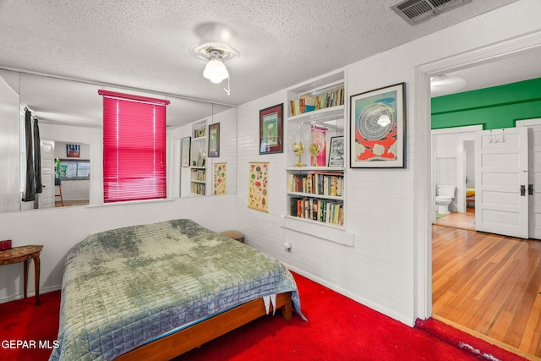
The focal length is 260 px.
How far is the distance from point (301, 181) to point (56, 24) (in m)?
2.75

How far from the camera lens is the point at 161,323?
168 centimetres

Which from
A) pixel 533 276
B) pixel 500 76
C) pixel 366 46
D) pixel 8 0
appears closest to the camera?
pixel 8 0

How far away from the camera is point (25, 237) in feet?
9.11

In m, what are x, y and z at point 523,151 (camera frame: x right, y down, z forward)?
(4.25, -0.48, 4.31)

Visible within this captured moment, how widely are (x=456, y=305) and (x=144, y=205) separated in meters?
3.81

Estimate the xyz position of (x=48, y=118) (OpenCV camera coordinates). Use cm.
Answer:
(-257, -71, 297)

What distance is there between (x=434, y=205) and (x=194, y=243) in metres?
5.47

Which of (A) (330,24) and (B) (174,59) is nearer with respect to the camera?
(A) (330,24)

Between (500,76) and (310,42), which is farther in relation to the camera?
(500,76)

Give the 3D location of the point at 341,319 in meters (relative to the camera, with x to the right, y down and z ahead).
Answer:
(0.66, 1.29, 2.39)

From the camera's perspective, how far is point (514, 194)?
4.50 m

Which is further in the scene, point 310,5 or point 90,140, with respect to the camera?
point 90,140

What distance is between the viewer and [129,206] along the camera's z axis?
11.2 ft

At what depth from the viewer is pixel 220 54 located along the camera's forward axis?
2383 mm

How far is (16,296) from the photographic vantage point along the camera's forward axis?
2.73 metres

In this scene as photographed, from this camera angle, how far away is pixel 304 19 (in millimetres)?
1875

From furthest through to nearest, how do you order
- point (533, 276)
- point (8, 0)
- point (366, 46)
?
point (533, 276) > point (366, 46) > point (8, 0)

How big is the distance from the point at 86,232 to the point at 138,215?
0.59m

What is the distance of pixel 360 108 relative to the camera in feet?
8.45

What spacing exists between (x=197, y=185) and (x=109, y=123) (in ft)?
4.71

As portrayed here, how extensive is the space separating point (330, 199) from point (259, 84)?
172cm

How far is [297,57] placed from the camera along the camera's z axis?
2.52m
